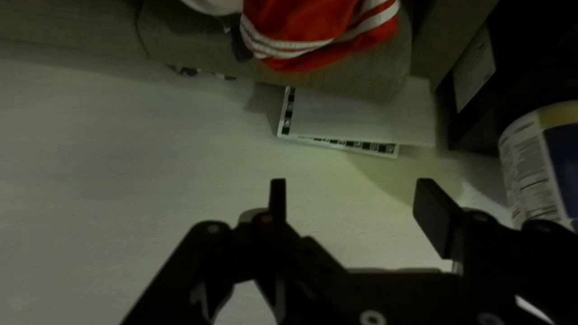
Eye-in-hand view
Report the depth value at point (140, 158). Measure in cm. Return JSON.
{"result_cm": 81.5}

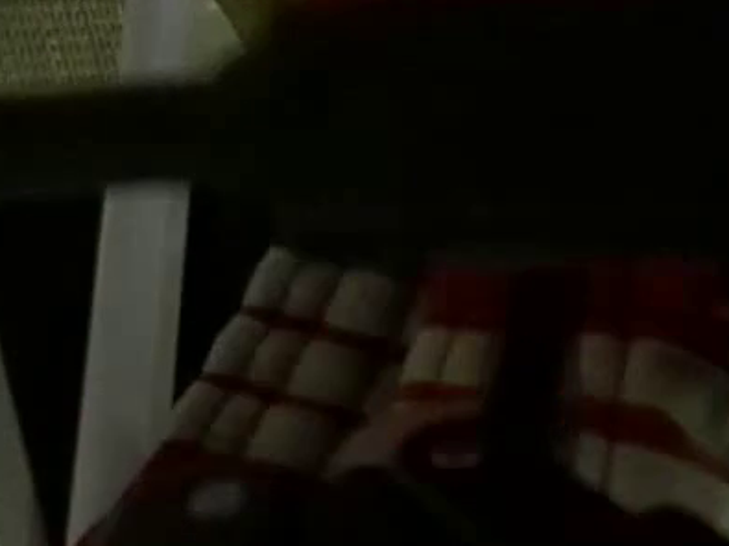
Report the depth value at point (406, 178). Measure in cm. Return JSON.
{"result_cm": 11.2}

